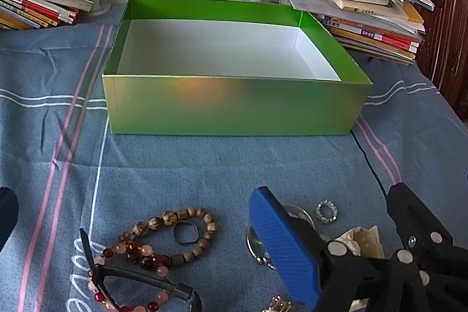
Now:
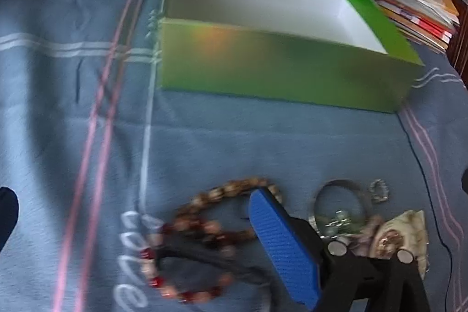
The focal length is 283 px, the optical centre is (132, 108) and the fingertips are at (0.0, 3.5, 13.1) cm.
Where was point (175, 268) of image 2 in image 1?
[116, 286]
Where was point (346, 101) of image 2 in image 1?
[296, 130]
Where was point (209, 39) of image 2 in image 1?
[155, 89]
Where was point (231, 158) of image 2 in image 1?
[172, 192]
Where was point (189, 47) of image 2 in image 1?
[136, 98]
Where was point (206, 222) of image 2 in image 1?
[141, 247]
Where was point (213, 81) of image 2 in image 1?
[161, 126]
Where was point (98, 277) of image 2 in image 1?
[53, 292]
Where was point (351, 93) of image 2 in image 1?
[300, 122]
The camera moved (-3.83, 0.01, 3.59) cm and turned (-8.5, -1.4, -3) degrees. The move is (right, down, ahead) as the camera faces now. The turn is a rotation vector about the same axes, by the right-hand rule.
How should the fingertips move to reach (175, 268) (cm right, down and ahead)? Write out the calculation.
Match in image 1: (116, 286)
Lens distortion: too large to triangulate
Depth by eye ~ 15.2 cm
Right of the camera ~ 2.7 cm
Down from the camera ~ 9.8 cm
Offset = (right, down, depth) - fingertips = (2.7, 9.8, 15.2) - (0.0, 3.5, 13.1) = (2.7, 6.3, 2.1) cm
Between the fingers? no
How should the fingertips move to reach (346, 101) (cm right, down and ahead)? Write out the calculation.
Match in image 1: (296, 130)
Lens distortion: too large to triangulate
Depth by eye ~ 21.8 cm
Right of the camera ~ 21.0 cm
Down from the camera ~ -0.7 cm
Offset = (right, down, depth) - fingertips = (21.0, -0.7, 21.8) - (0.0, 3.5, 13.1) = (21.0, -4.2, 8.7) cm
Between the fingers? no
